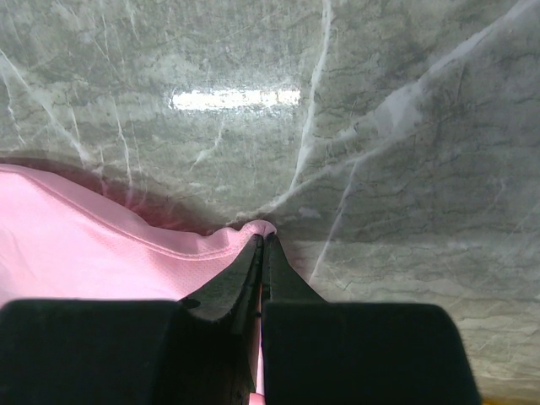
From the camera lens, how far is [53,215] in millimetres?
178

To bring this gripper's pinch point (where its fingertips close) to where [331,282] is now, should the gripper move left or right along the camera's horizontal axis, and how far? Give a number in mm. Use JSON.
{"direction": "right", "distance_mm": 32}

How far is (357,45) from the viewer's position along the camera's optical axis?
9.3 cm

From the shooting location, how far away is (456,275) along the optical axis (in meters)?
0.14

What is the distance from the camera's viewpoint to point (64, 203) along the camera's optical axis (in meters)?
0.17

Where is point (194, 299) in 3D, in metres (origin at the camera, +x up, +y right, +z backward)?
(-0.023, -0.020, -0.079)

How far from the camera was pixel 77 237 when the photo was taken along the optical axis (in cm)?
18.3

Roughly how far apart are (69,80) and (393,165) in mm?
129

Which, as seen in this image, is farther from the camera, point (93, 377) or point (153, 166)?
point (153, 166)

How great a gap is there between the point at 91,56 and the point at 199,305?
10.4 cm

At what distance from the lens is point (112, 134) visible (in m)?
0.14

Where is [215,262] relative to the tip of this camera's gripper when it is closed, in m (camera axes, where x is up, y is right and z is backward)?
(-0.012, -0.025, -0.017)

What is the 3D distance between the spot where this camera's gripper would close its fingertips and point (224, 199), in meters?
0.03

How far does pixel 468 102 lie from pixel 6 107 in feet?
0.62

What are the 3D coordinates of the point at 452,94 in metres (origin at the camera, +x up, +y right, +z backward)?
(0.030, 0.050, -0.094)

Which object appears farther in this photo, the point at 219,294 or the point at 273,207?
the point at 273,207

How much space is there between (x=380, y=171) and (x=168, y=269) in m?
0.12

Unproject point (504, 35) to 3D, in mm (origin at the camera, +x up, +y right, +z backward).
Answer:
(41, 57, -82)

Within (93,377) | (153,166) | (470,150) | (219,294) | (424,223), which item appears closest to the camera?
(93,377)

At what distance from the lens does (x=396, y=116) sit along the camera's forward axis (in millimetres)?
103

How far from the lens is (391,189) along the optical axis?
4.73 inches

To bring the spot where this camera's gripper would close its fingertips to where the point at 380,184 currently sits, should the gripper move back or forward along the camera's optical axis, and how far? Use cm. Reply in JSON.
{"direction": "back", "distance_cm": 2.9}

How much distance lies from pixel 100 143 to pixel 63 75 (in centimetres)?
3.0

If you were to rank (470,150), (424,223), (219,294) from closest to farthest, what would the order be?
1. (219,294)
2. (470,150)
3. (424,223)

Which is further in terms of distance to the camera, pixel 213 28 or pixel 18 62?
pixel 18 62

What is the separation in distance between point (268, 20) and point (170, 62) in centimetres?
3.9

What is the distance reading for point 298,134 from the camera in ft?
0.38
